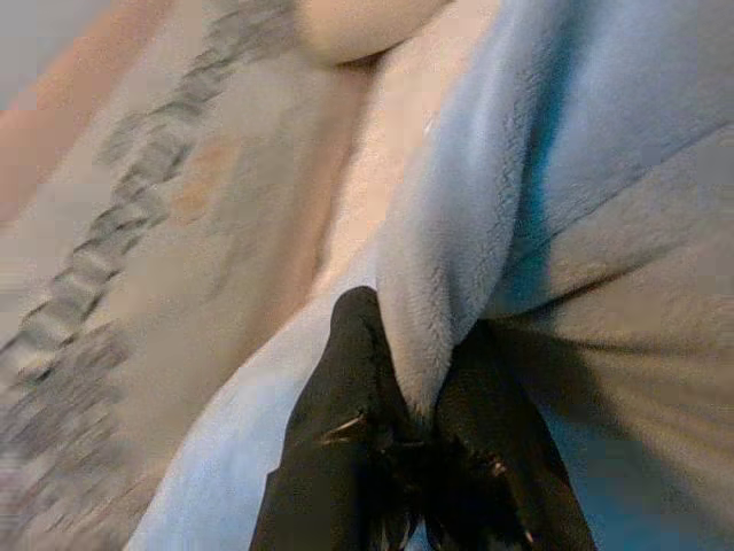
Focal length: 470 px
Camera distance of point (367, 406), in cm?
6.1
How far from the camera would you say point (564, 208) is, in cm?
6.8
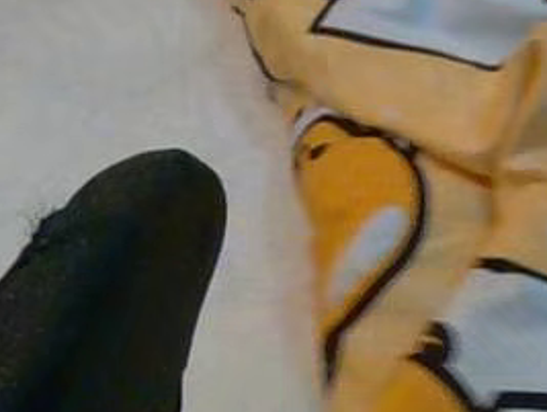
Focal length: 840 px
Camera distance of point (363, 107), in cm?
36.6
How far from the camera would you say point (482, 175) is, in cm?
32.4
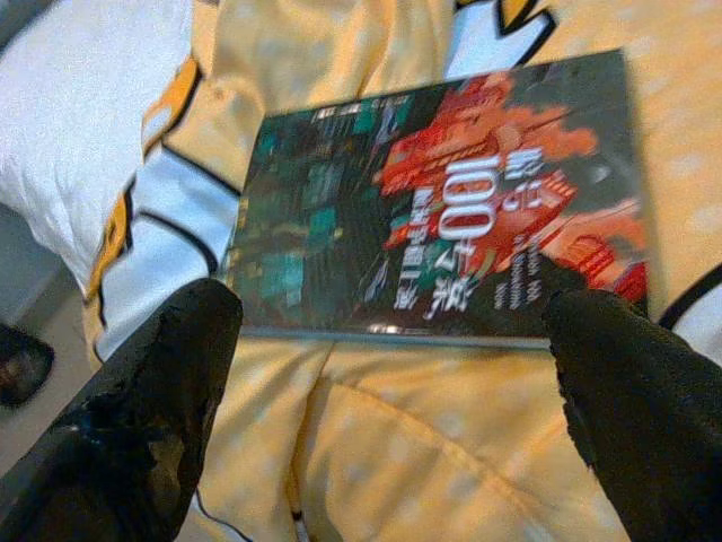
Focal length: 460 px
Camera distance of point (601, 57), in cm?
20.7
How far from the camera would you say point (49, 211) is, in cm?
52.9
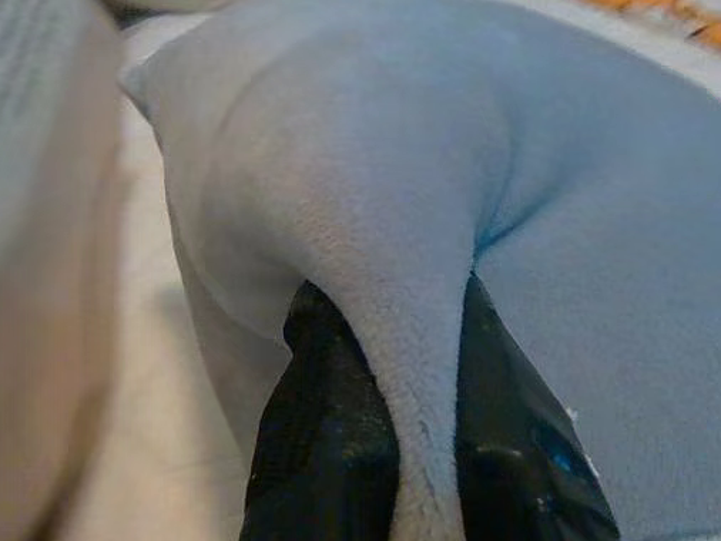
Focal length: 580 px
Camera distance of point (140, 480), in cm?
32.5
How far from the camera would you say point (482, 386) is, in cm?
6.3
